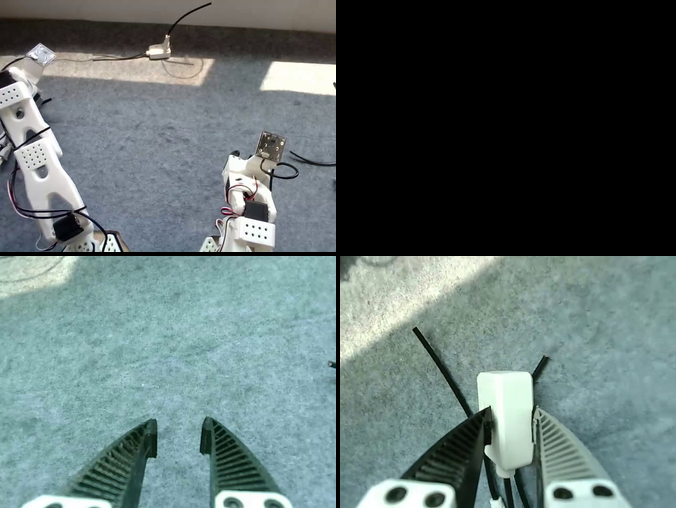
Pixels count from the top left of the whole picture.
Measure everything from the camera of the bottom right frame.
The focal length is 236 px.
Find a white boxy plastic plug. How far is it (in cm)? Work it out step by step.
Position in the image: (503, 394)
Edge pixels: (504, 371), (508, 470)
Apparent span = sqrt((508 - 504)^2 + (470 - 371)^2) = 99 px
Actual span ≈ 5.2 cm
Depth = focal length * actual span / apparent span = 236 * 5.2 / 99 = 12.4 cm
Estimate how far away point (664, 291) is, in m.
0.110
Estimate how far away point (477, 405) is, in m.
0.157
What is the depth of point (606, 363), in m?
0.126
